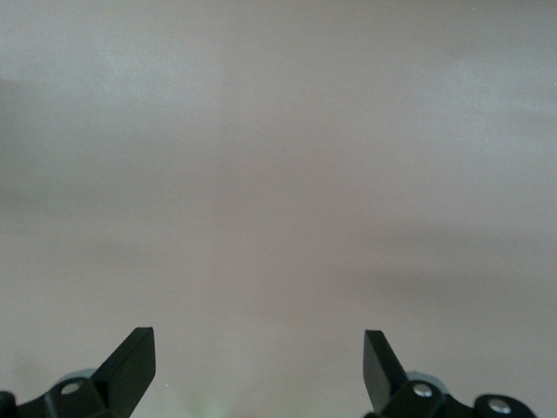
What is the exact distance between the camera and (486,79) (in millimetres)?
532

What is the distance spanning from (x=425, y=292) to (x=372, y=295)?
0.09 metres

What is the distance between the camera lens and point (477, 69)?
1.739ft

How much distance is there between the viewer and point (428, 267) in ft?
1.96

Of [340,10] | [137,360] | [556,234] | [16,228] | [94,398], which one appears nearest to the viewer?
[94,398]

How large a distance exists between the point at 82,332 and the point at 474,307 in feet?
2.31

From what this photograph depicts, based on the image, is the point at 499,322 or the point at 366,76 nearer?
the point at 366,76

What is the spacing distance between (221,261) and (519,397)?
602mm

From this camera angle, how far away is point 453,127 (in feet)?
1.80

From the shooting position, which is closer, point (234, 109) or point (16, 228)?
point (234, 109)

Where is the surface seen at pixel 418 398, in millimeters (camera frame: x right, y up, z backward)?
(40, -54, -100)

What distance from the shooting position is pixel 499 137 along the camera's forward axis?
549 mm

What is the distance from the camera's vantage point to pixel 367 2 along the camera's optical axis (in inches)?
20.37

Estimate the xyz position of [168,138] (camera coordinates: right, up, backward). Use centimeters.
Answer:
(-17.6, 11.2, -57.2)

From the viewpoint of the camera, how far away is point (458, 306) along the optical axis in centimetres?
61.1

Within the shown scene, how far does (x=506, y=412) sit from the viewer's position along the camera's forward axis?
0.300ft

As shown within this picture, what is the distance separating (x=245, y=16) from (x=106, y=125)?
27.6 cm

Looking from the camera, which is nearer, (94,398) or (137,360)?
(94,398)

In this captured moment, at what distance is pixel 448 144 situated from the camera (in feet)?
1.82

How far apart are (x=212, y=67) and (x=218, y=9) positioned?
83mm

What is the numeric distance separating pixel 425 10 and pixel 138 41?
433 mm

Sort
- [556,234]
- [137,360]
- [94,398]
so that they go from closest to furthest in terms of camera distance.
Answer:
[94,398], [137,360], [556,234]

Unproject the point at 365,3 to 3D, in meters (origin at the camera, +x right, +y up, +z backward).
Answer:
(0.128, 0.303, -0.518)
